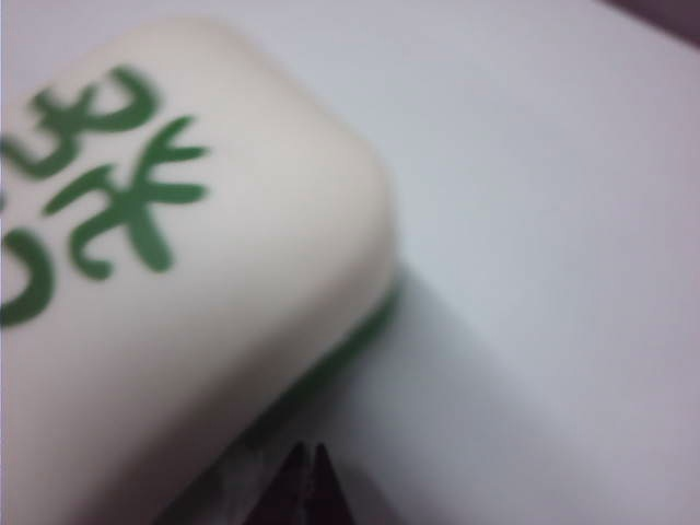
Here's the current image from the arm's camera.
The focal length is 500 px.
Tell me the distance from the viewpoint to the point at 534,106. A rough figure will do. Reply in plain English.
The camera is separated from the point at 534,106 by 0.16 m.
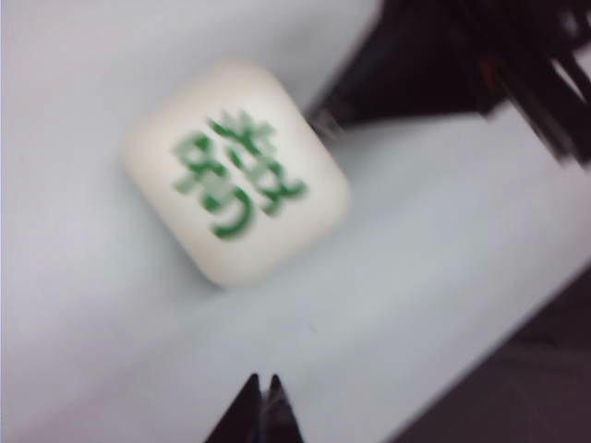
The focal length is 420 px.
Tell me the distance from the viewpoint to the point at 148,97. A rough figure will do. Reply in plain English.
The camera is separated from the point at 148,97 by 0.25 m.
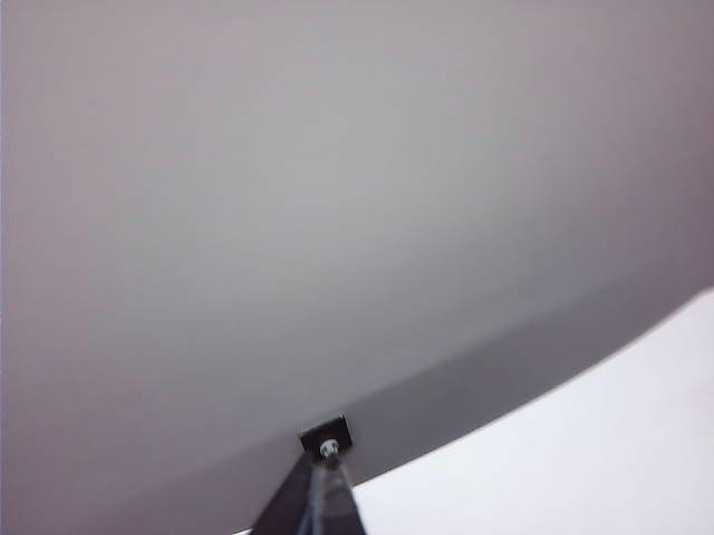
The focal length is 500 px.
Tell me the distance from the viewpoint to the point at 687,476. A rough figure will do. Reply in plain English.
The camera is separated from the point at 687,476 by 0.44 m.
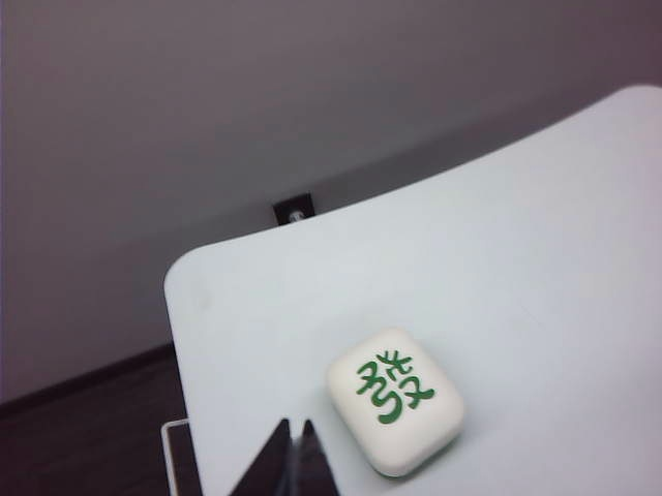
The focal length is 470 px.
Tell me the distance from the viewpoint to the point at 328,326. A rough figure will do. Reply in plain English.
The camera is separated from the point at 328,326 by 0.48 m.
